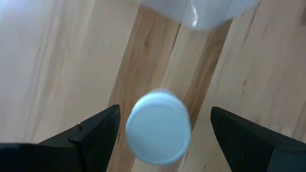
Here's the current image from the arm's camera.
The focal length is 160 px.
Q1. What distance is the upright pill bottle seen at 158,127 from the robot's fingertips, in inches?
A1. 1.0 inches

